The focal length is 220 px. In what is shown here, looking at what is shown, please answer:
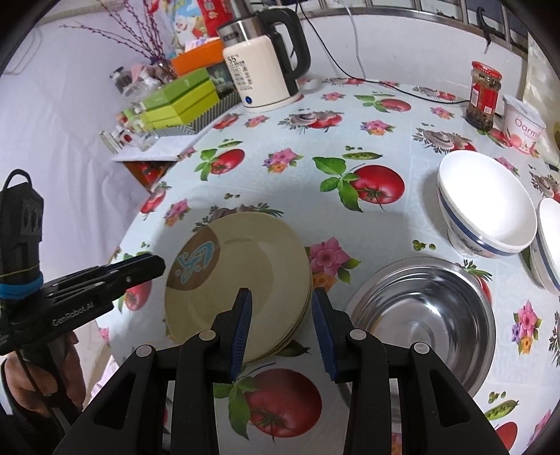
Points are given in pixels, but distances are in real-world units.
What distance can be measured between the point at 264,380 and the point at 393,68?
2.490 feet

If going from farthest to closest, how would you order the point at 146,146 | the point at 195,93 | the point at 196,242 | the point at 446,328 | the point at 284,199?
the point at 146,146, the point at 195,93, the point at 284,199, the point at 196,242, the point at 446,328

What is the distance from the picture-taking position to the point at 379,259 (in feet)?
0.61

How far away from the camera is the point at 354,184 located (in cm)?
24.2

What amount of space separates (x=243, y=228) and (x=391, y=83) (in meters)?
0.53

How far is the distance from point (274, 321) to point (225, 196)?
19.9 cm

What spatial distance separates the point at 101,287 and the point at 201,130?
503mm

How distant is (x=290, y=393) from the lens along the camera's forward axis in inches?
5.74

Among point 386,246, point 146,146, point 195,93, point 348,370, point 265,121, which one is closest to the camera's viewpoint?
point 348,370

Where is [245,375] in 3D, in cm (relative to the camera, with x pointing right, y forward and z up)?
(-3.1, 16.5, -12.4)

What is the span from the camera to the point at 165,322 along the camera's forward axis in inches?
8.52

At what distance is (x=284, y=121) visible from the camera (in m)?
0.38

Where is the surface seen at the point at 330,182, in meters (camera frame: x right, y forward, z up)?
(0.063, 0.255, 0.069)

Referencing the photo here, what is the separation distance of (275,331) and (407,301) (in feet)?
0.36

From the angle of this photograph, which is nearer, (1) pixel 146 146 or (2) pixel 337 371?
(2) pixel 337 371

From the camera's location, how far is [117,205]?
2.949 feet

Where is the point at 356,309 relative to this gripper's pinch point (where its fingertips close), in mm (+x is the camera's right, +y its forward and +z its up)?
(52, 7, -13)

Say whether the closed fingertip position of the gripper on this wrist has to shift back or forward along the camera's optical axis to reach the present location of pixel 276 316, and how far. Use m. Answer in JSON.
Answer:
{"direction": "forward", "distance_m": 0.032}

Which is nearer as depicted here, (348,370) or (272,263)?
(348,370)

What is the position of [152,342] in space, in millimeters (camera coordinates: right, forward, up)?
(-154, 206, -127)

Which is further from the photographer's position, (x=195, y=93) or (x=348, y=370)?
(x=195, y=93)

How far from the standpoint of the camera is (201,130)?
48.6 cm

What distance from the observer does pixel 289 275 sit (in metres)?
0.18

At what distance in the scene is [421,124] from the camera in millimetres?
275

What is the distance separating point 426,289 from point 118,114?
4.063ft

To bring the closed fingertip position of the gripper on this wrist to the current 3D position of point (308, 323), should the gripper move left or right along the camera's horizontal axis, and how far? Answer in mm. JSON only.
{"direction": "right", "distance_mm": 24}

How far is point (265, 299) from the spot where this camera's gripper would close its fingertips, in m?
0.05
